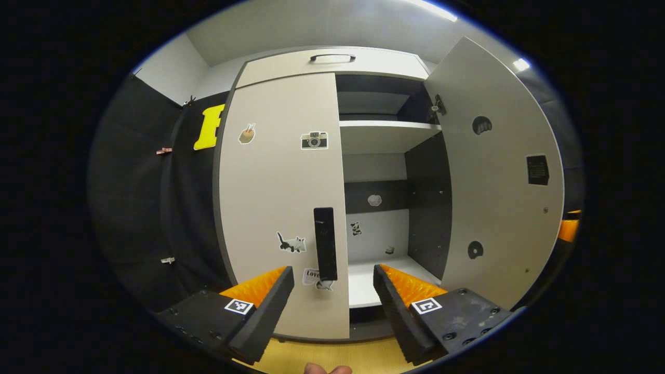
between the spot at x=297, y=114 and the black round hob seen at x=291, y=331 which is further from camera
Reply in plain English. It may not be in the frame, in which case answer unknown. unknown
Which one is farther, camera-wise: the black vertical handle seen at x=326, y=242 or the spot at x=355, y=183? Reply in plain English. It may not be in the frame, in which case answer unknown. That's the spot at x=355, y=183.
